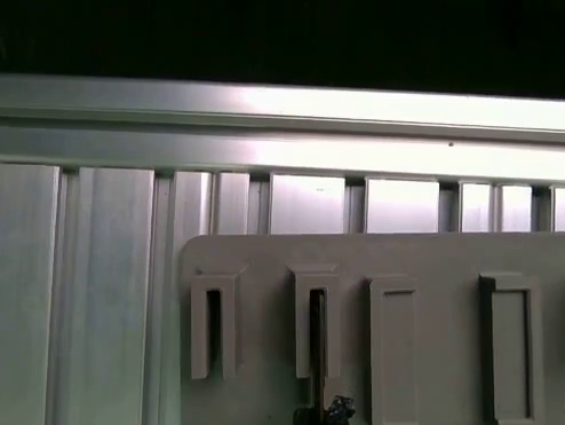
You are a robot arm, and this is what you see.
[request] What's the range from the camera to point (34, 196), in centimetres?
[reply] Approx. 18.1 centimetres.
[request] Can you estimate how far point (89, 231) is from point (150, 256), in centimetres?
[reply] Approx. 2.6 centimetres.
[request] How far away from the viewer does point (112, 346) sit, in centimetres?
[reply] Approx. 17.9 centimetres.
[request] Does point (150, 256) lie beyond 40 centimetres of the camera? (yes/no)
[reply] No.
